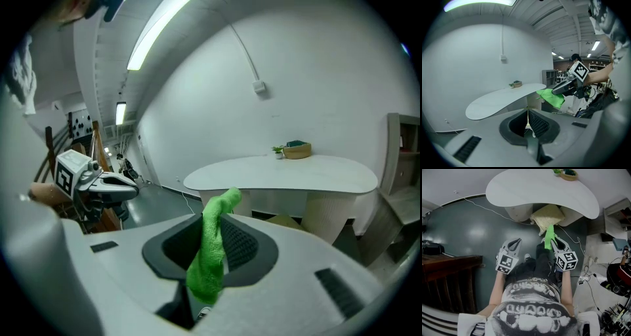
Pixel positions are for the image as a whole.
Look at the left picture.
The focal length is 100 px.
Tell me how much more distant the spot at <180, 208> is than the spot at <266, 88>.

Roughly 100.8 cm.

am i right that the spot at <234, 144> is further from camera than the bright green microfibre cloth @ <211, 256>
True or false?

True.

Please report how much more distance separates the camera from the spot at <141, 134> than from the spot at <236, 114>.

Roughly 184.8 cm.

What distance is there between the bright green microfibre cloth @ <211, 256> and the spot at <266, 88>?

Roughly 99.7 cm.

